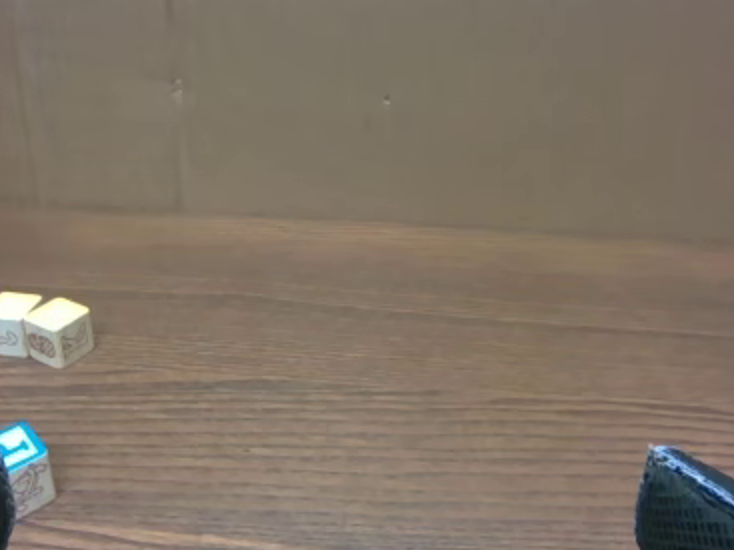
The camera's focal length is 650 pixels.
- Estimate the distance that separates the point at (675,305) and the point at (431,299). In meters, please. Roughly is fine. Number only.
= 0.19
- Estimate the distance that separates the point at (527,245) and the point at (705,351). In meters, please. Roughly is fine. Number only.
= 0.18
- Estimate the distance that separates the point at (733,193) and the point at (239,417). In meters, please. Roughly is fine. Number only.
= 0.51
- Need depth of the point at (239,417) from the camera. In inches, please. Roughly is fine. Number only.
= 15
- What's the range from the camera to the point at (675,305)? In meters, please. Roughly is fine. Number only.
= 0.53
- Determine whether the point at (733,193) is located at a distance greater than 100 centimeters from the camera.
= no
